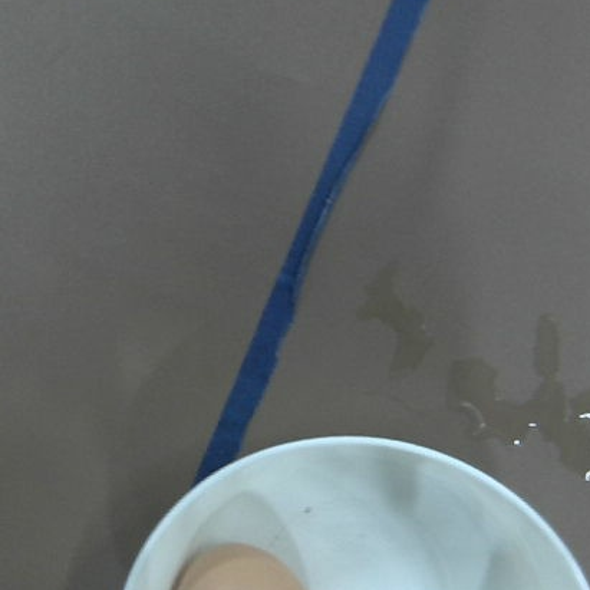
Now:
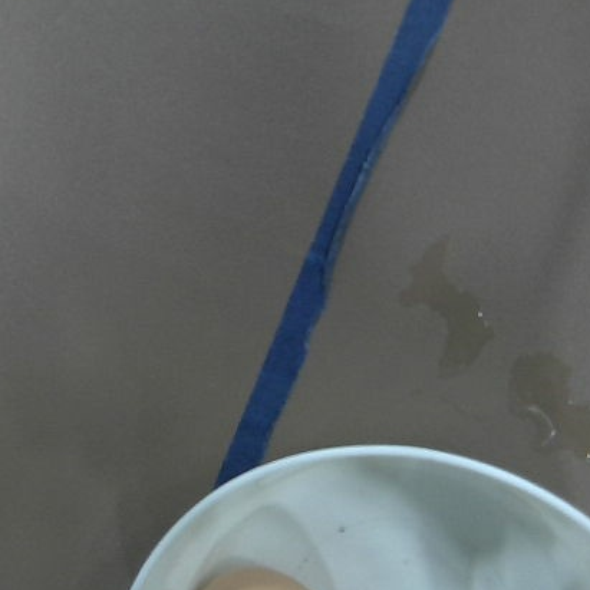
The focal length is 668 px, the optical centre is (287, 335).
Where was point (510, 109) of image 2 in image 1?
[447, 157]
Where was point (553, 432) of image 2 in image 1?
[483, 424]
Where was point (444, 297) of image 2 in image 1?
[394, 312]
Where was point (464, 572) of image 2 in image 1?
[410, 542]
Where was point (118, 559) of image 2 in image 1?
[109, 543]
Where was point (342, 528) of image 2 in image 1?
[308, 509]
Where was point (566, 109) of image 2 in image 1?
[492, 159]
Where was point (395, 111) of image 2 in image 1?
[353, 155]
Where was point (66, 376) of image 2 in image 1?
[61, 382]
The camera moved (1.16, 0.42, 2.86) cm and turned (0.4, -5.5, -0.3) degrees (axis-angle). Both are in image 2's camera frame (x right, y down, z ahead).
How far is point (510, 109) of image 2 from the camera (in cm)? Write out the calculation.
Same point in image 1: (447, 157)
Lens distortion: small
With the camera's turn undone = (447, 157) rotated by (-0.4, 5.5, 0.3) degrees = (517, 158)
Disparity in y = 158 - 109 = 49 px
Pixels from centre = 158 - 335 = -177 px
Depth = (focal length * move down - pixels from centre * move ahead) / disparity = (668 * 0.42 - (-177) * 2.86) / 49 = (280.56 - (-506.22)) / 49 = 786.78 / 49 = 16.1 cm
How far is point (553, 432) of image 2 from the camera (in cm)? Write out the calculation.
Same point in image 1: (483, 424)
Lens distortion: small
With the camera's turn undone = (483, 424) rotated by (-0.4, 5.5, 0.3) degrees = (555, 433)
Disparity in x = 555 - 553 = 2 px, too small to triangulate
Depth by eye: about 16.7 cm
